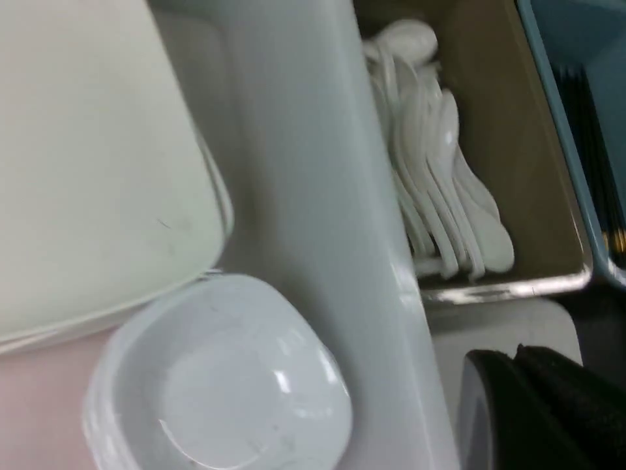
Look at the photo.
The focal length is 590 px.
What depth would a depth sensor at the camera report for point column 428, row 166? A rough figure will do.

The range from the camera to point column 428, row 166 is 540 millimeters.

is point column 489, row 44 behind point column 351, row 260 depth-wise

Yes.

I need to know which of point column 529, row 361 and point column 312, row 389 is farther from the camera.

Of the two, point column 529, row 361 and point column 312, row 389, the farther is point column 312, row 389.

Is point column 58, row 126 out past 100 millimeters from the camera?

Yes.

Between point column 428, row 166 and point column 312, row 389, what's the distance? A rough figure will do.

The distance of point column 428, row 166 from point column 312, row 389 is about 270 millimeters.

